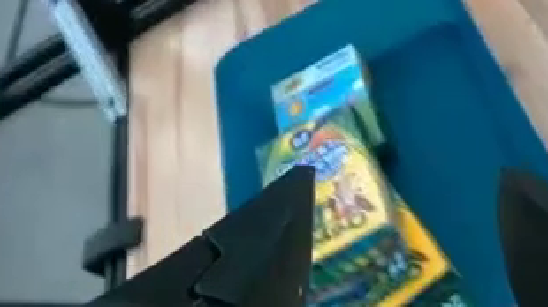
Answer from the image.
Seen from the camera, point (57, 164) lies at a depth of 88 in.
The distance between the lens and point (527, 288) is 3 in.
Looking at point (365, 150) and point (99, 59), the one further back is point (99, 59).
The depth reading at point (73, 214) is 80 in.
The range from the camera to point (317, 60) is 18 in.
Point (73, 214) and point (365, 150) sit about 73 in from each other.
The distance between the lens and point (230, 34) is 22 in.
